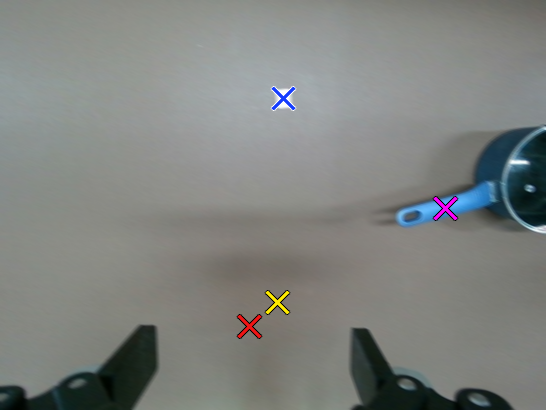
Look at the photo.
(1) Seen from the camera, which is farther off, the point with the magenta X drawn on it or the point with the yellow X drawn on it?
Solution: the point with the yellow X drawn on it
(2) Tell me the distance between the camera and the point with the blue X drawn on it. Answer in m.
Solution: ~0.554 m
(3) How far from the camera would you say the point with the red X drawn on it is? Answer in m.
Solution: ~0.629 m
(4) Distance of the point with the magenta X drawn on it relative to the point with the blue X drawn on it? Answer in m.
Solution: ~0.316 m
